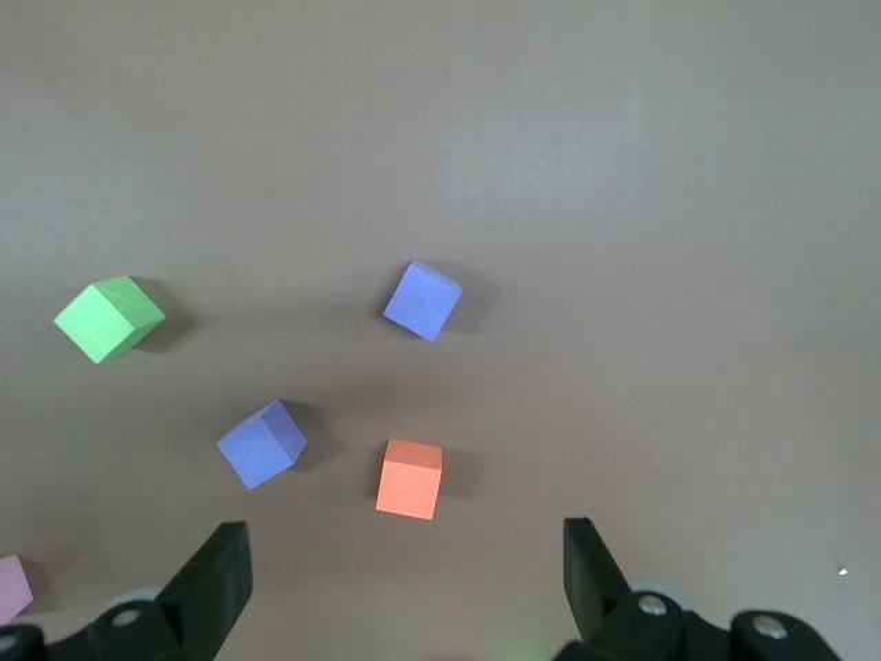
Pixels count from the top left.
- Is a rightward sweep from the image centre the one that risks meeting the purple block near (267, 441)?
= no
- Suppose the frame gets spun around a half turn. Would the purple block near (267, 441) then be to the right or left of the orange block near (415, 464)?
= right
